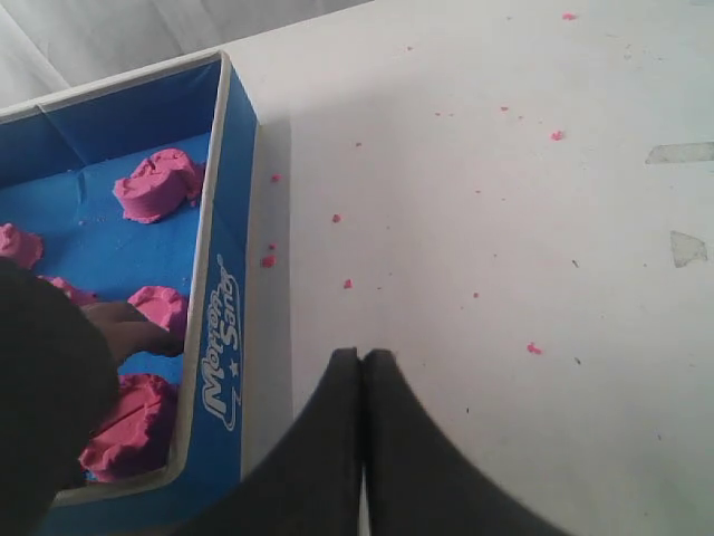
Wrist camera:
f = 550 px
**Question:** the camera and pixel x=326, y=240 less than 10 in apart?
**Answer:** No

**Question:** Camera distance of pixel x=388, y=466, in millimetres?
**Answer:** Around 75 mm

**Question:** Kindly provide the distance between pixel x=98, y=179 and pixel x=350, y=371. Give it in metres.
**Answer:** Around 0.561 m

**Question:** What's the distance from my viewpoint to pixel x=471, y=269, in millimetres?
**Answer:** Around 410 mm

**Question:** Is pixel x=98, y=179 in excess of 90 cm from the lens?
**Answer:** No

